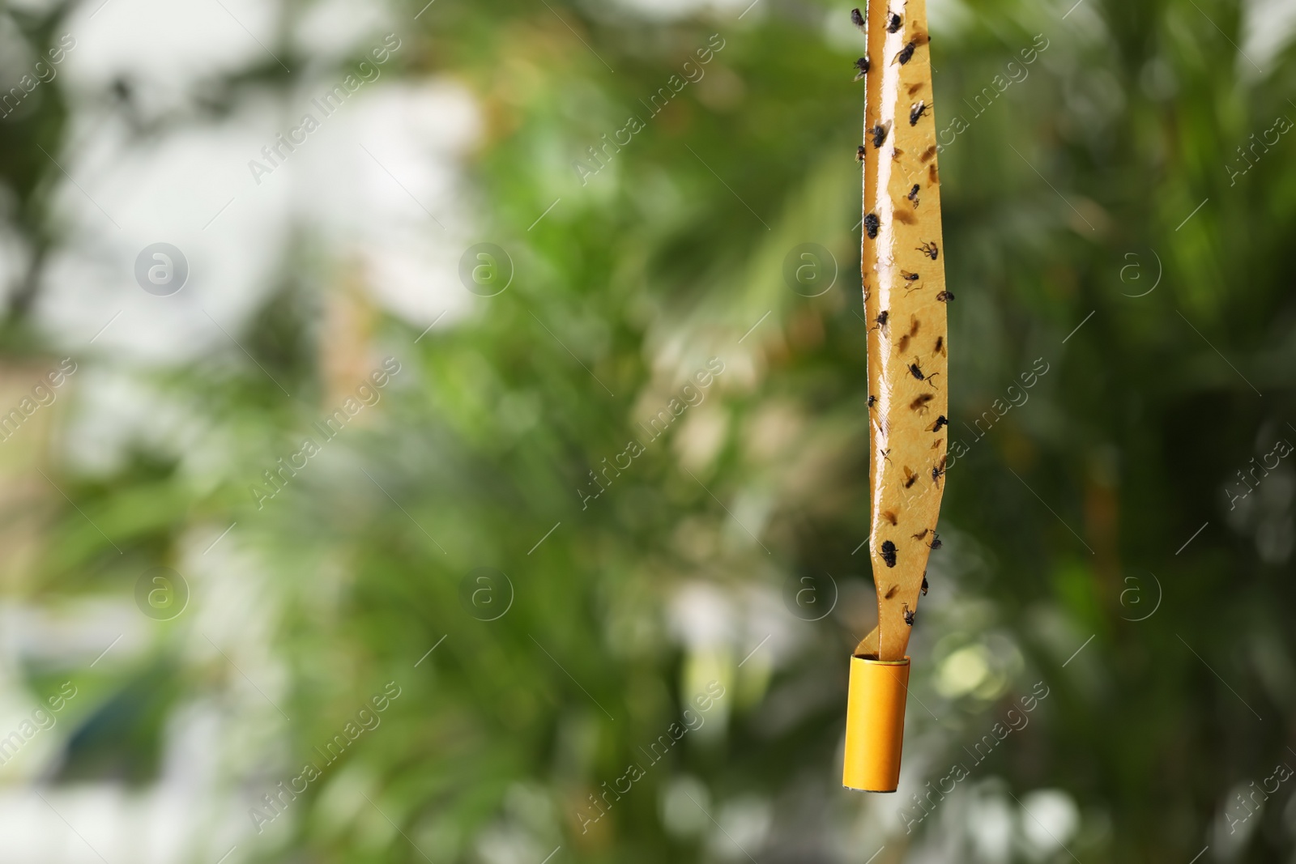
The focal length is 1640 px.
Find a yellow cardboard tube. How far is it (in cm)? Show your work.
Pixel: (875, 723)
Edge pixels: (868, 790), (880, 661)
Span in pixels = sqrt((880 - 868)^2 + (790 - 661)^2) = 130 px
Actual span: about 5.2 cm
Depth = focal length * actual span / span in pixels = 1640 * 5.2 / 130 = 65.6 cm
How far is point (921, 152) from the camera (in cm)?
62.6
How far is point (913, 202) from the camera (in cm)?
62.3
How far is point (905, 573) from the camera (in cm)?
63.8
